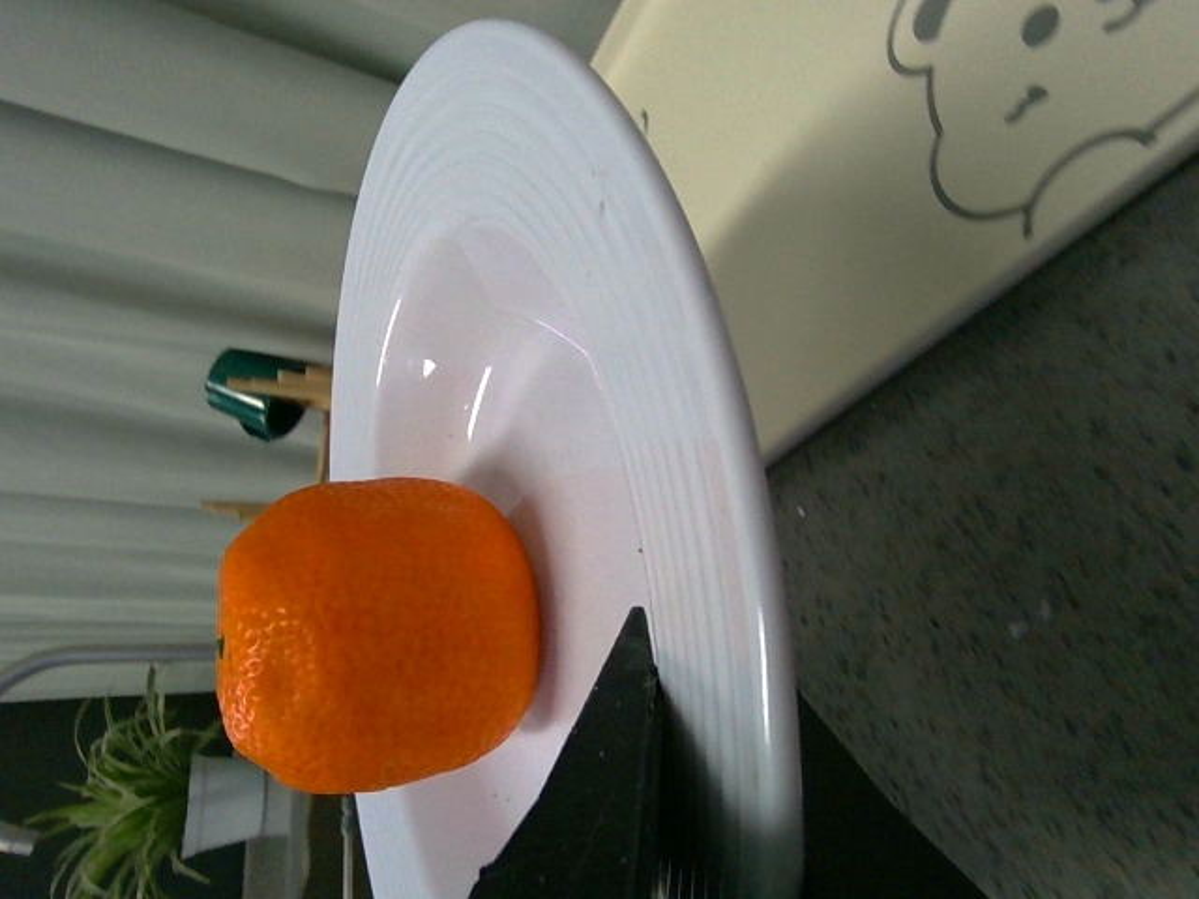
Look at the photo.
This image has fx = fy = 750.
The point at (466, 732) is 12.3 cm above the work surface.
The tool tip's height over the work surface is 11.7 cm.
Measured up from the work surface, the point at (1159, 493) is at 0.0 cm.
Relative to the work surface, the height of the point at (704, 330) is 13.0 cm.
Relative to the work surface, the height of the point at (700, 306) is 13.1 cm.
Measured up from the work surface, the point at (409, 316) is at 13.2 cm.
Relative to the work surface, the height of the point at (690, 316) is 13.1 cm.
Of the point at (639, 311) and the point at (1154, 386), the point at (1154, 386) is lower.
